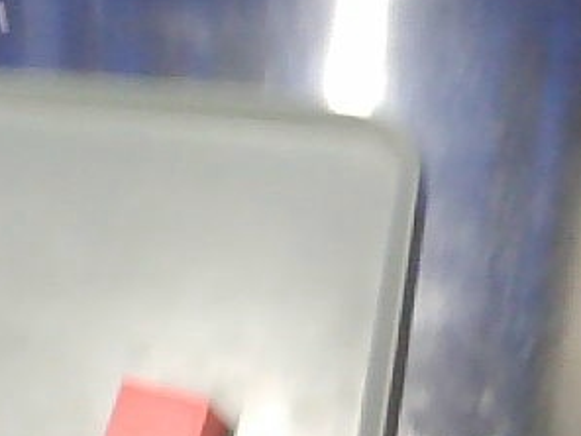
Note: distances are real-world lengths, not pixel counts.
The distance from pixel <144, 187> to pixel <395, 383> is 5.3 inches.
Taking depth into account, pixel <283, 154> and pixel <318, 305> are 2.7 inches apart.
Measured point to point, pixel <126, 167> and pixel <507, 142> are 6.3 inches apart.
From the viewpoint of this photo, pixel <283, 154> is 16.2 inches away.
